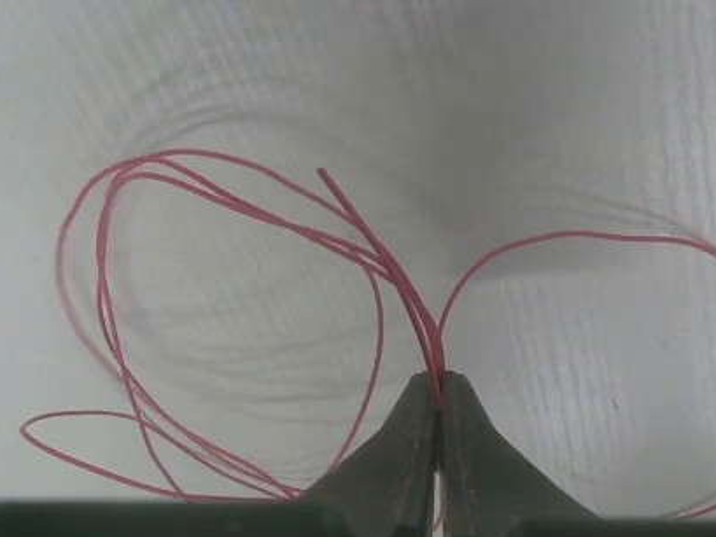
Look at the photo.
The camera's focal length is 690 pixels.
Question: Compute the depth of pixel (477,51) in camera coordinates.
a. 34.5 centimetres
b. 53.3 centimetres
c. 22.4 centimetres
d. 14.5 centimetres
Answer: d. 14.5 centimetres

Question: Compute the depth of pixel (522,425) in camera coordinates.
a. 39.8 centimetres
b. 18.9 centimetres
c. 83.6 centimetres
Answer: b. 18.9 centimetres

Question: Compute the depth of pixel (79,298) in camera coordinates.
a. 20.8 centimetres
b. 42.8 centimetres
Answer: a. 20.8 centimetres

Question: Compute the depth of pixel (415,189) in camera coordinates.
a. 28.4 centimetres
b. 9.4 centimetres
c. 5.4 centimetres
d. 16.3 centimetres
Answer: d. 16.3 centimetres

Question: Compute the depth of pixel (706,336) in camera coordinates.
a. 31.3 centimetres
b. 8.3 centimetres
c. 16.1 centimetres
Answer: c. 16.1 centimetres

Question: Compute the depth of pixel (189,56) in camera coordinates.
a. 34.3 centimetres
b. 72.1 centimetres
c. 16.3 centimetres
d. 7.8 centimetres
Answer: c. 16.3 centimetres

